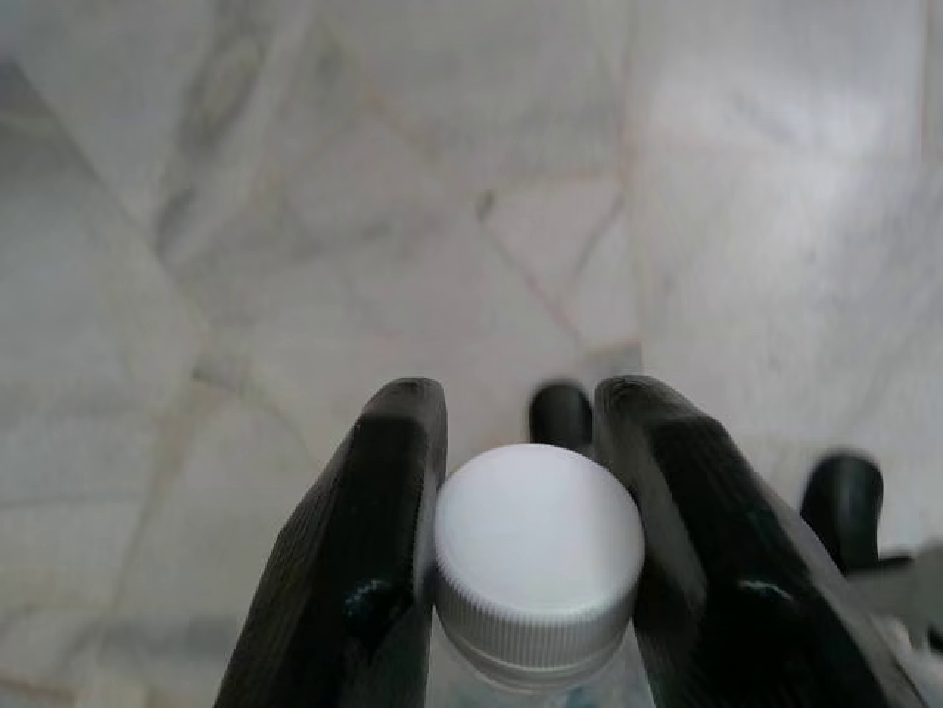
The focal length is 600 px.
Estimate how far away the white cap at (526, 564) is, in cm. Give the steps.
Actual size ~ 2.5 cm
Edges: (438, 564), (641, 564)
Apparent size = 641 - 438 = 203 px
Depth = focal length * actual size / apparent size = 600 * 2.5 / 203 = 7.4 cm
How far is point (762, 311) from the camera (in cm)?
65.0
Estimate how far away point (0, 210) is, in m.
0.857
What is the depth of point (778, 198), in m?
0.661
